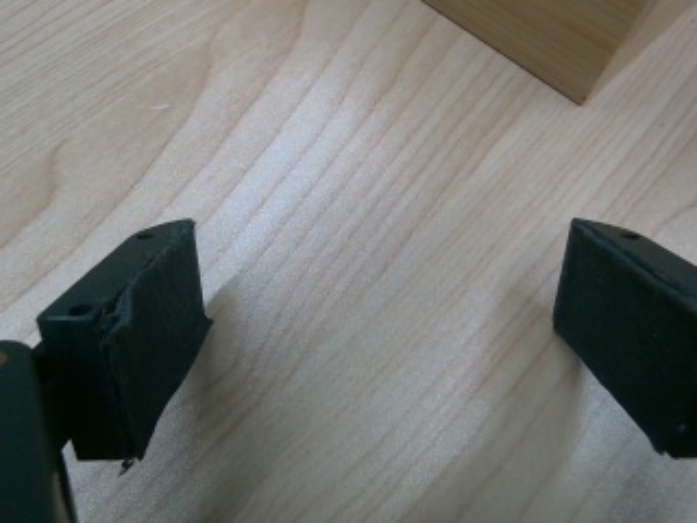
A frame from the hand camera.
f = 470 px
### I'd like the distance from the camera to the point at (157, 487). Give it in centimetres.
That's 8.8 cm.

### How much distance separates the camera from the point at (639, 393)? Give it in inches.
Depth: 2.6 in.

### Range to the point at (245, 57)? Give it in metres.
I'd say 0.133 m.

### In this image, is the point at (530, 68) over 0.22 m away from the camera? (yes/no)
no

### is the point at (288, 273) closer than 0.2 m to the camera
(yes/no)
yes

